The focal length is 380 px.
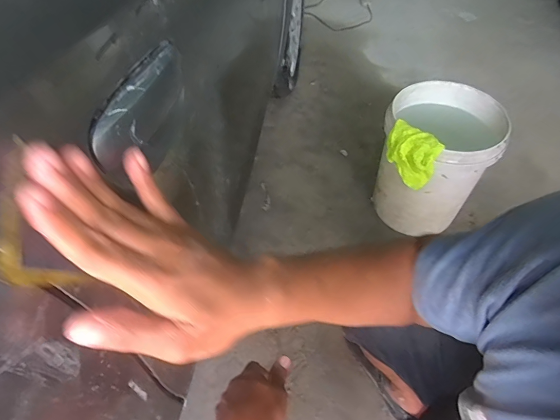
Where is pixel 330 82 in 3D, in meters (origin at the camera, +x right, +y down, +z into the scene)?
(0.238, -0.607, 1.796)

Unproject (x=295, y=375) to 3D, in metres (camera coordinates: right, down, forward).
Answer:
(0.040, 0.423, 0.965)

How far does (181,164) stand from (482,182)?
1219 millimetres

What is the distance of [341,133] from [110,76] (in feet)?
4.462

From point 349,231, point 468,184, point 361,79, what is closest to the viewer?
point 468,184

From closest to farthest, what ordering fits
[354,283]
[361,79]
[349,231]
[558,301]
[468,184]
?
1. [558,301]
2. [354,283]
3. [468,184]
4. [349,231]
5. [361,79]

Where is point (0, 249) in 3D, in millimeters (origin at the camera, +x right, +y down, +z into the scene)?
(-138, 20, 187)

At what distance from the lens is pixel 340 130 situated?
156.7 centimetres

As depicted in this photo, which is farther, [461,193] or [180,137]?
[461,193]

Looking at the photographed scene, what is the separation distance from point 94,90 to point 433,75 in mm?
2098

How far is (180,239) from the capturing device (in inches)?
10.25

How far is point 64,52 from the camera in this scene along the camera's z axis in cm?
22.6

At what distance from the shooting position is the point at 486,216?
1265 millimetres

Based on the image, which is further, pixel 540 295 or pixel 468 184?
pixel 468 184

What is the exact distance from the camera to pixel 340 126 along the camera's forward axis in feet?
5.180

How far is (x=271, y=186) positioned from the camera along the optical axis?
4.400 feet

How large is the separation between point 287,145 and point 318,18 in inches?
40.21

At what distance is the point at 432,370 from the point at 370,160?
0.925 m

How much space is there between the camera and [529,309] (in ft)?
0.732

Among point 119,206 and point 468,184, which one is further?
point 468,184

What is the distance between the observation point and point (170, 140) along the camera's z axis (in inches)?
14.31

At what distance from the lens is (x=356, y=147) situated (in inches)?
60.20

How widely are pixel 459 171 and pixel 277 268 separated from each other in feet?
2.644
